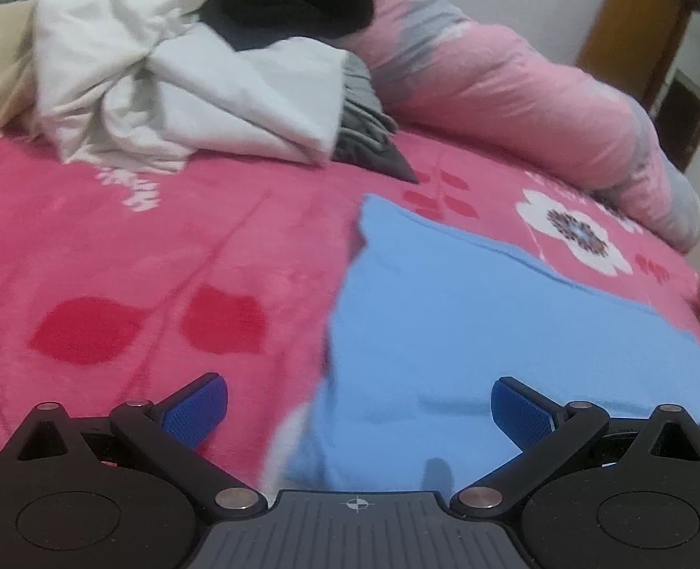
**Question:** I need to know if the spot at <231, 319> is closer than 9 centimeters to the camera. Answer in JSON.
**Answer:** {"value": false}

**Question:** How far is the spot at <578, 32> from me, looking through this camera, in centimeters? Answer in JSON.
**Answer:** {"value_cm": 196.1}

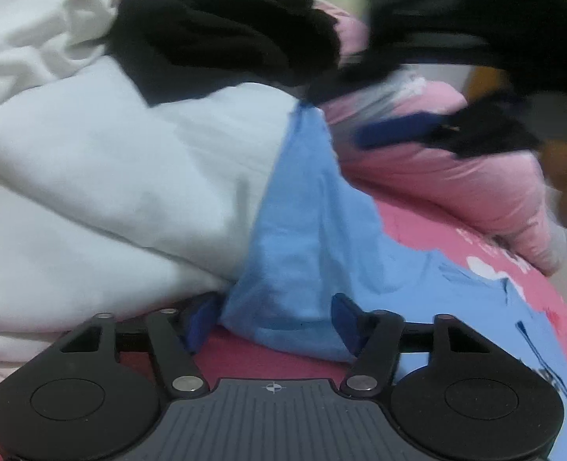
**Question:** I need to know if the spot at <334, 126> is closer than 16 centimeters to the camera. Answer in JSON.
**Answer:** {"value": false}

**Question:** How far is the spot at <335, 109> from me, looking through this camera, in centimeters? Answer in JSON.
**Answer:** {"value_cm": 37.8}

